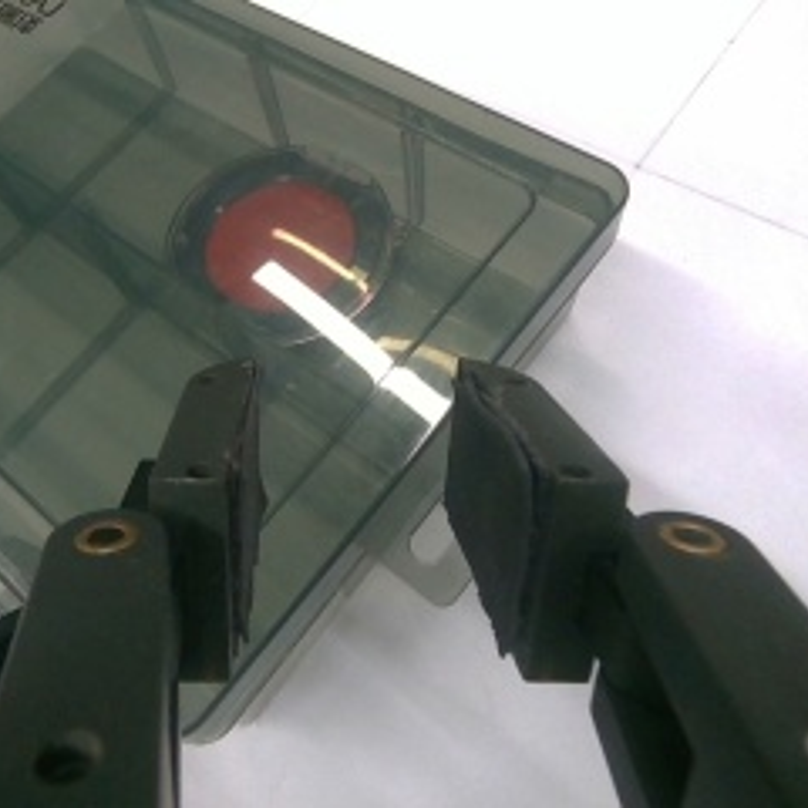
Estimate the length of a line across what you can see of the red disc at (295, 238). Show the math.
True size: about 4.0 cm
Edge pixels: (210, 272), (351, 217)
Apparent size = sqrt((351 - 210)^2 + (272 - 217)^2) = 151 px
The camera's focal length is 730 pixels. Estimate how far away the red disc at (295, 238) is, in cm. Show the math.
Depth = focal length * true size / apparent size = 730 * 4.0 / 151 = 19.3 cm
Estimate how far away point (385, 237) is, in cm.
18.9
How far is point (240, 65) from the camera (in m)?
0.195
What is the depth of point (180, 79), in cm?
22.3
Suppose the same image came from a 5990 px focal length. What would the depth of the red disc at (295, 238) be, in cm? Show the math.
Depth = focal length * true size / apparent size = 5990 * 4.0 / 151 = 158.7 cm
